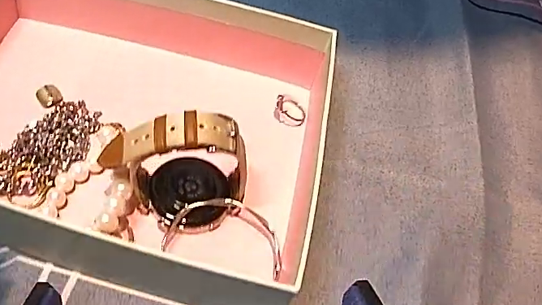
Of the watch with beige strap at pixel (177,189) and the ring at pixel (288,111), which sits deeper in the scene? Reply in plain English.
Probably the ring.
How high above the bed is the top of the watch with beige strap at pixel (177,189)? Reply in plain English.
It reaches 2.0 in.
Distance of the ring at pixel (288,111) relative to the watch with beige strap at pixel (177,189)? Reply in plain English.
approx 3.5 in
